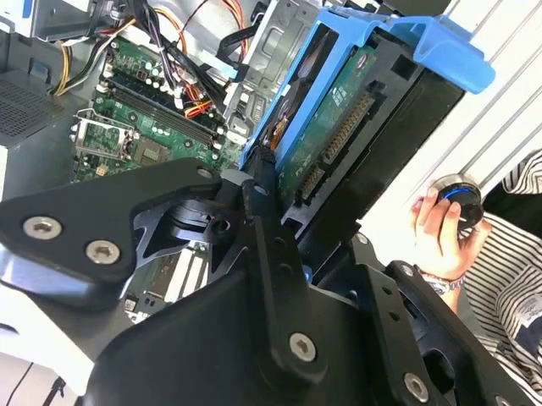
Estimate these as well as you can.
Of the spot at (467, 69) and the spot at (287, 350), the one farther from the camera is the spot at (467, 69).
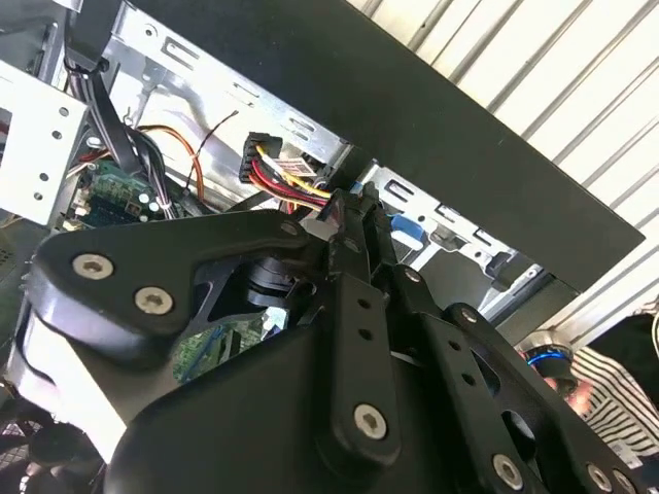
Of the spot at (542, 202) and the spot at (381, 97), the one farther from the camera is the spot at (542, 202).
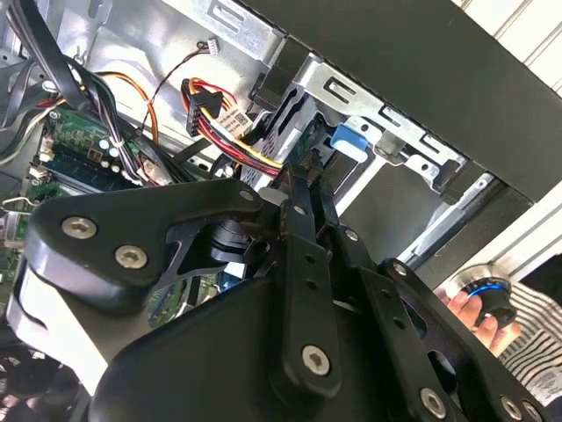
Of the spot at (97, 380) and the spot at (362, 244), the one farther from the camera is the spot at (362, 244).
